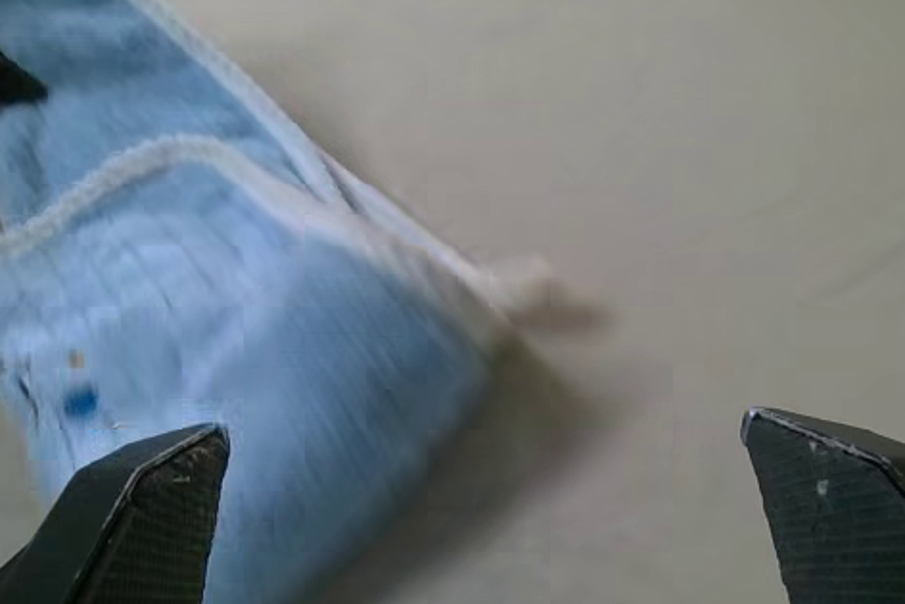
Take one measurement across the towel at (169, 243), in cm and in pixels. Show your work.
Actual span ≈ 13.9 cm
Opposite edges: (24, 433), (276, 104)
Apparent span = √((276 − 24)² + (433 − 104)²) = 414 px
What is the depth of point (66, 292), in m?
0.240
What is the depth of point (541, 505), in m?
0.164
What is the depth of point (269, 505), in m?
0.173
